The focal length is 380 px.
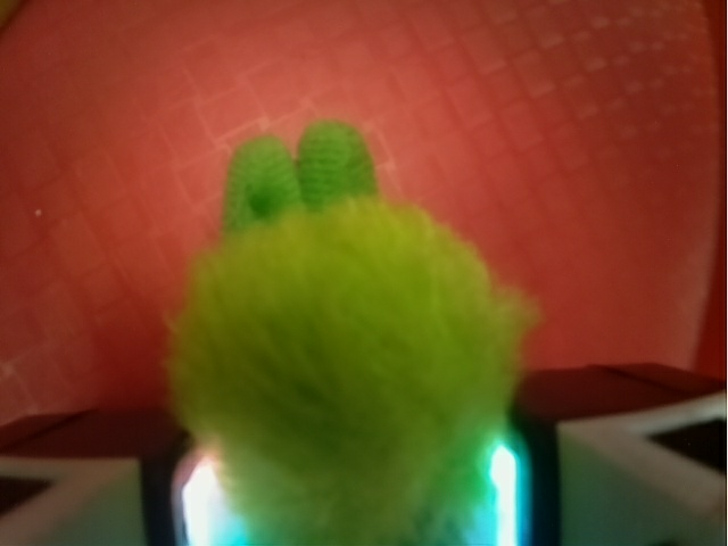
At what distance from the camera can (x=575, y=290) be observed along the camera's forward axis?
85 mm

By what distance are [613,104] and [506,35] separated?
1.25 inches

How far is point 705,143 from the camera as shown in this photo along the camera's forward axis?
90mm

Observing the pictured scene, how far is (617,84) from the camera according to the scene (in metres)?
0.09

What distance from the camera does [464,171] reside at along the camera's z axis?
78 millimetres

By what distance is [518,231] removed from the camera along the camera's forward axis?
0.08 meters

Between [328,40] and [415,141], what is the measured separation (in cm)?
2.6

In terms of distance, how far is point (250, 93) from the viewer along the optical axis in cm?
6.9

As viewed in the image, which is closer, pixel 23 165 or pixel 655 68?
pixel 23 165

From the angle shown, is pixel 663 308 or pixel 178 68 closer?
pixel 178 68

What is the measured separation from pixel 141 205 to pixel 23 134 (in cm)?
2.5

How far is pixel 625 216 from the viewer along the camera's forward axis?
86mm

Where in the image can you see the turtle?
(353,375)

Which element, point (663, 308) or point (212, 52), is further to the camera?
point (663, 308)

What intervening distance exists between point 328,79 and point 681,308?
0.343 feet

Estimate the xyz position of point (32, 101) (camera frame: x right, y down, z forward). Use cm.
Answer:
(-5.6, -3.2, 6.1)

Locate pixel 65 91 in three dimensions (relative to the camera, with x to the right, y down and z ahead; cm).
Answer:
(-5.0, -3.4, 6.2)

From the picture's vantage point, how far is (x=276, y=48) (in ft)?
0.23
